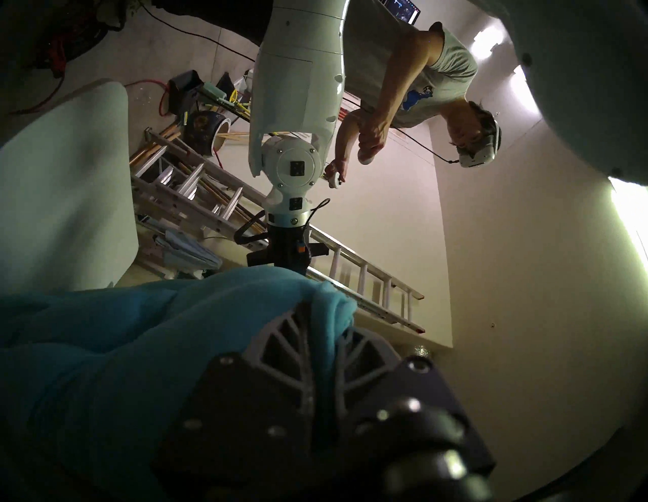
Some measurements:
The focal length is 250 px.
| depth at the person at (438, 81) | 2.8 feet |
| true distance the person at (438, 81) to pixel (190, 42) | 5.4 feet |
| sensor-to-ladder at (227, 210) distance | 5.2 feet |
